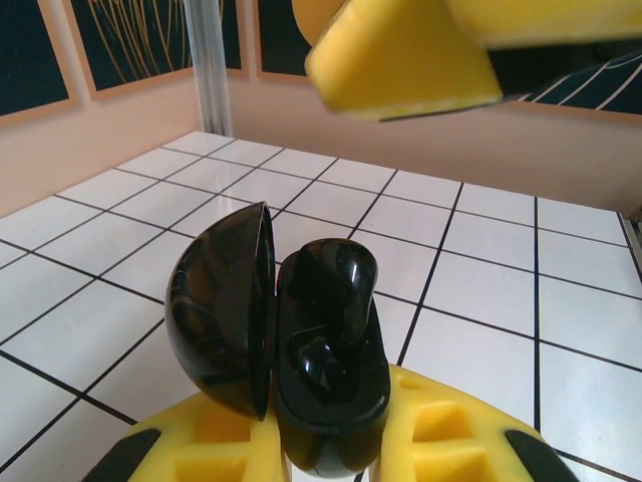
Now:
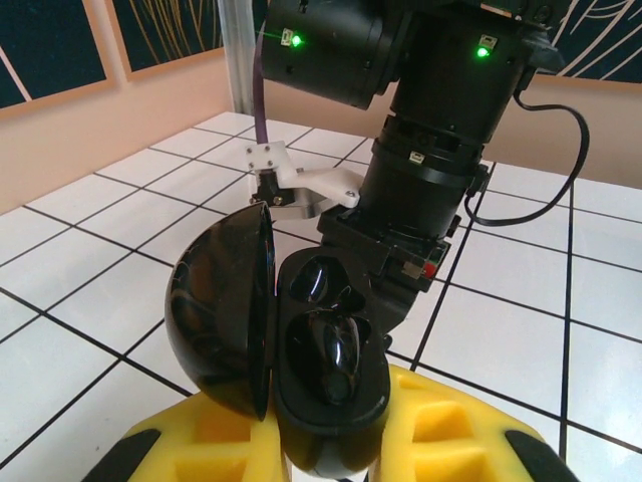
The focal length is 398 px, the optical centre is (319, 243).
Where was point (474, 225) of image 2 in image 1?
[445, 246]
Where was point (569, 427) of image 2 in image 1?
hidden
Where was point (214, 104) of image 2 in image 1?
[183, 124]
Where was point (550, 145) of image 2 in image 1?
[513, 165]
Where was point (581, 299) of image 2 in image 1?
[547, 319]
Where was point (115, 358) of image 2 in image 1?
[75, 396]
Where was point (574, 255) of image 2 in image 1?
[540, 274]
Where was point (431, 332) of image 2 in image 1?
[405, 357]
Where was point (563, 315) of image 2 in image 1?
[532, 336]
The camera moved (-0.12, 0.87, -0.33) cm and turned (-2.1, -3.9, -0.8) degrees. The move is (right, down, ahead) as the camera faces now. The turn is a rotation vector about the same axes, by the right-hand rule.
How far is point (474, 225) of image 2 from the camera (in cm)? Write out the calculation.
Match in image 1: (445, 246)
Lens distortion: small
Without the rotation = (445, 246) rotated by (2.1, 3.9, 0.8) degrees = (476, 233)
Disparity in y = 233 - 225 = 8 px, too small to triangulate
Depth by eye ≈ 44.2 cm
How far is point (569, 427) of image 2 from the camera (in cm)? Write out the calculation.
Match in image 1: hidden, so can't triangulate
Depth by eye ≈ 25.4 cm
